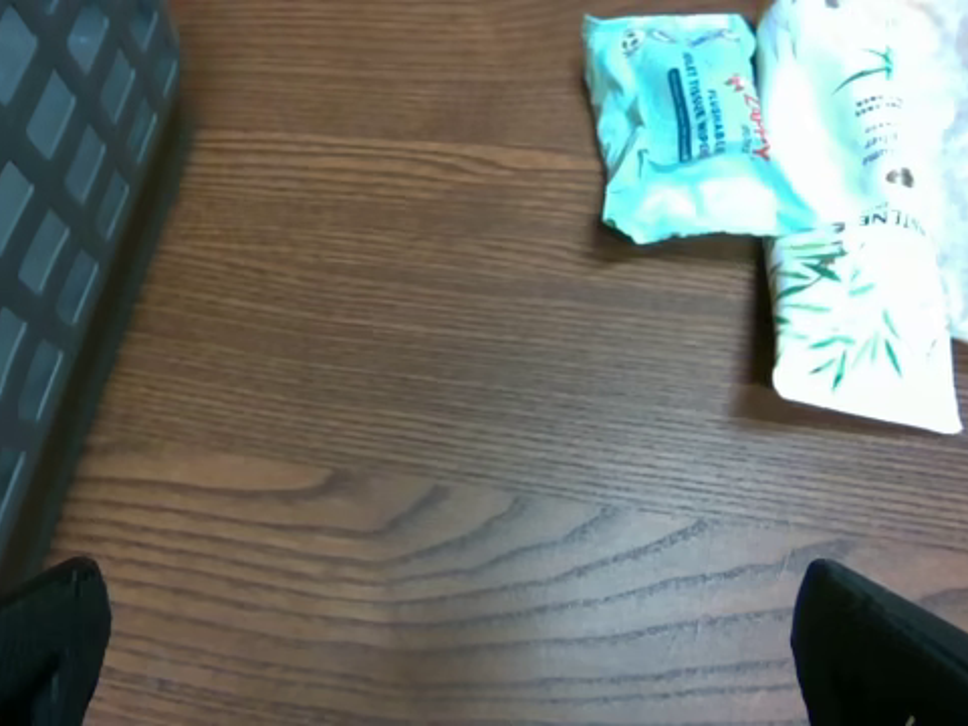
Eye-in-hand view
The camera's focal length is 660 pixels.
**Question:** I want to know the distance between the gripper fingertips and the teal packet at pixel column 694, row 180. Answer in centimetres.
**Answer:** 21.1

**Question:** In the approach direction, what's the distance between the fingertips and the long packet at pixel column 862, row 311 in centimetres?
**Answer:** 13.9

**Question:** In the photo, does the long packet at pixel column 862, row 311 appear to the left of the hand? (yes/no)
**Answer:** No.

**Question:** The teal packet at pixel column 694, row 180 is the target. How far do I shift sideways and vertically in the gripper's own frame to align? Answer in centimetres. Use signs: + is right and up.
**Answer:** 9.8, 2.5

